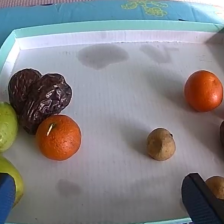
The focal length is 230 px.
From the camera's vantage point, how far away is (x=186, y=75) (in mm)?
251

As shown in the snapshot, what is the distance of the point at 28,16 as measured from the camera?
0.345 metres

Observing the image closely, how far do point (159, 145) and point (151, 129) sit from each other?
33mm

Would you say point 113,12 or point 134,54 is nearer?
point 134,54

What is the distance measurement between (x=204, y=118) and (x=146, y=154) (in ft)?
0.232

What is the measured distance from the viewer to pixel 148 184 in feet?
0.558

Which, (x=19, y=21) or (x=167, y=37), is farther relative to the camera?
(x=19, y=21)

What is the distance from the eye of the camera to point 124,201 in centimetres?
16.1

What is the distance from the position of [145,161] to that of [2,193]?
0.388ft

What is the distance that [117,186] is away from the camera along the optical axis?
0.555ft

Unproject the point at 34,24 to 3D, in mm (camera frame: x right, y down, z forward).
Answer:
(-118, -136, 326)

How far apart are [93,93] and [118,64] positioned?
0.176ft

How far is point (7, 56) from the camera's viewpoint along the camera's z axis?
0.821 ft

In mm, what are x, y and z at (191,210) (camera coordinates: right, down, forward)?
(38, 46, 97)

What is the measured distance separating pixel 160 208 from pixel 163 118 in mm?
85

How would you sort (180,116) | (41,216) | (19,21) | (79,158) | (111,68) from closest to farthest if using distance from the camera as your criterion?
(41,216), (79,158), (180,116), (111,68), (19,21)

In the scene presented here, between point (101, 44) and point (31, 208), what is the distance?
21.1cm

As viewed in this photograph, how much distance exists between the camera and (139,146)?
19.1 cm

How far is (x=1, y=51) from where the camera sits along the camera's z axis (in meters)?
0.238

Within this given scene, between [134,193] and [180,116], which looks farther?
[180,116]

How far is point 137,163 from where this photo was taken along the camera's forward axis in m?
0.181

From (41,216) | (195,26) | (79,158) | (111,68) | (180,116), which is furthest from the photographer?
(195,26)

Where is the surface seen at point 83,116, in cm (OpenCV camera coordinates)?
(-2.6, 0.4, 21.1)
